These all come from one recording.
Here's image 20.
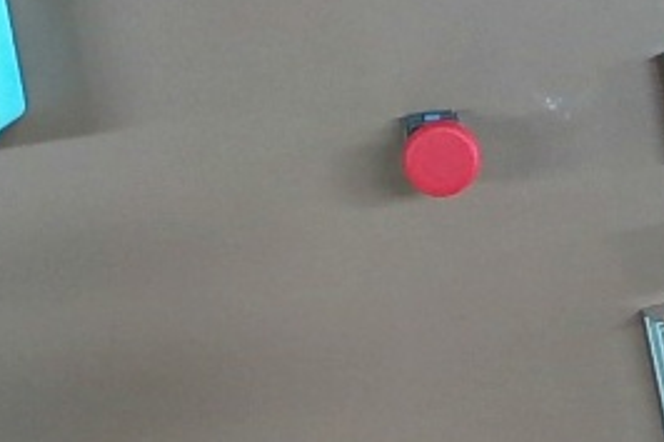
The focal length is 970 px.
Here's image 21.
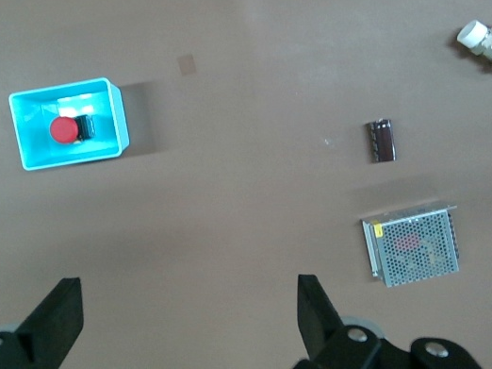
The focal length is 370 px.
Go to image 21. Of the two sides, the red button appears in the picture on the left.
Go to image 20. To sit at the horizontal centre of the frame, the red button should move left.
